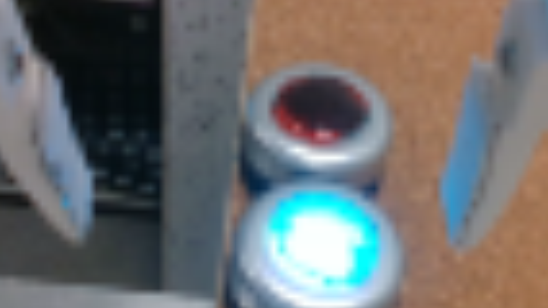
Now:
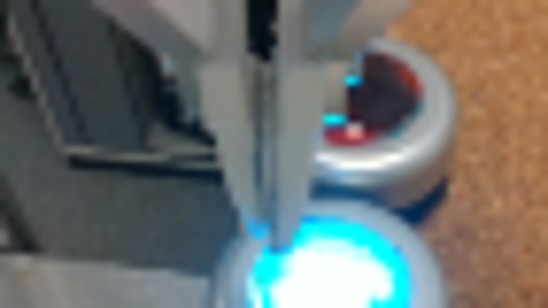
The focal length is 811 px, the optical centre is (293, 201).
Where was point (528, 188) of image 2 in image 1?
[438, 182]
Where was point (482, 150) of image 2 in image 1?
[403, 155]
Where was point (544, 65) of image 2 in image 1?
[441, 95]
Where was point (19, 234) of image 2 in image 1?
out of view
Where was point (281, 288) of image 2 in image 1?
[288, 239]
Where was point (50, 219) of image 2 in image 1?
out of view
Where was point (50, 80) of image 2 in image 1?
out of view
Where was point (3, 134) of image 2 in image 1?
out of view
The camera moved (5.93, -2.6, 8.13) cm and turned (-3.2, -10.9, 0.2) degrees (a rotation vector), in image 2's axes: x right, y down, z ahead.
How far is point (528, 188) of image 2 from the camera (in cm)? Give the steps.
Same point in image 1: (438, 182)
Lens distortion: small
Corrected for the turn = (438, 182) rotated by (3.2, 10.9, -0.2) degrees = (606, 133)
Parallax in x = 606 − 528 = 78 px
Pixels from centre = 606 − 293 = 313 px
Depth = (focal length × move right − pixels from centre × move ahead) / parallax = (811 × 5.93 − 313 × 8.13) / 78 = (4809.23 − 2544.69) / 78 = 2264.54 / 78 = 29.0 cm
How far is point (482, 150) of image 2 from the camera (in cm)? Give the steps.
Same point in image 1: (403, 155)
Lens distortion: small
Corrected for the turn = (403, 155) rotated by (3.2, 10.9, -0.2) degrees = (567, 105)
Parallax in x = 567 − 482 = 85 px
Pixels from centre = 567 − 293 = 274 px
Depth = (focal length × move right − pixels from centre × move ahead) / parallax = (811 × 5.93 − 274 × 8.13) / 85 = (4809.23 − 2227.62) / 85 = 2581.61 / 85 = 30.4 cm
